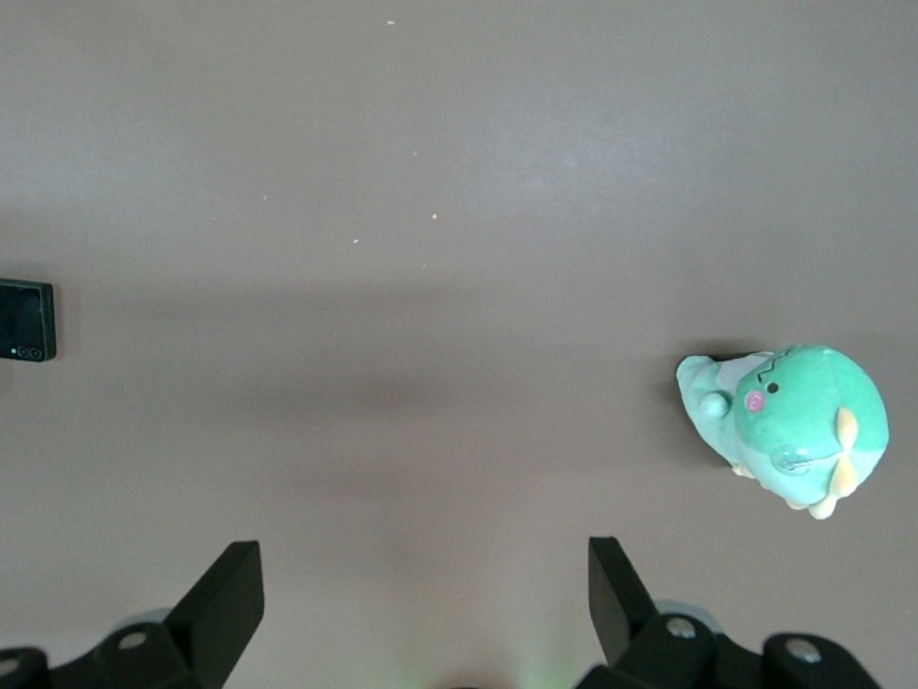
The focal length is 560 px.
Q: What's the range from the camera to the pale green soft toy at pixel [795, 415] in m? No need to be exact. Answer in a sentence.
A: From where the picture was taken, the pale green soft toy at pixel [795, 415] is about 0.40 m away.
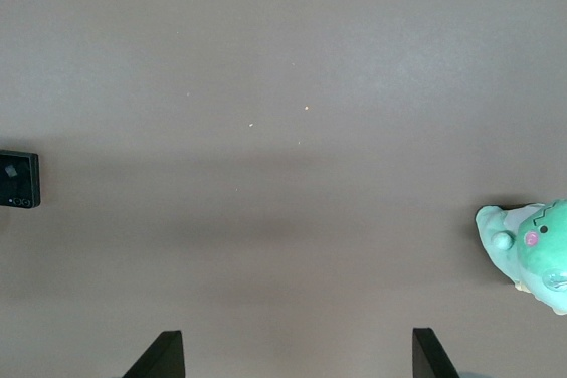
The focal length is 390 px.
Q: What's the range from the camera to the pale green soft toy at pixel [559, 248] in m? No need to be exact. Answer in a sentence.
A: From where the picture was taken, the pale green soft toy at pixel [559, 248] is about 0.40 m away.
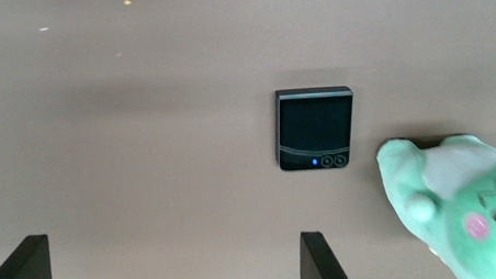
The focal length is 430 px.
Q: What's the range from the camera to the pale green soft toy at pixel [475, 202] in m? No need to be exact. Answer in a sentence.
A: From where the picture was taken, the pale green soft toy at pixel [475, 202] is about 0.30 m away.
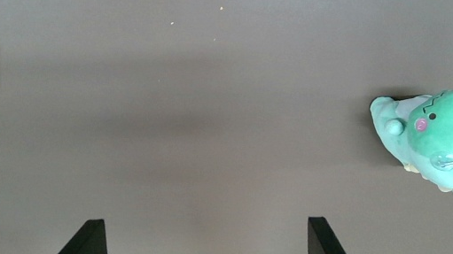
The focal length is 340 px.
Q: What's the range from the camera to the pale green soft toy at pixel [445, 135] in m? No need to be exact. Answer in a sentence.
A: From where the picture was taken, the pale green soft toy at pixel [445, 135] is about 0.40 m away.
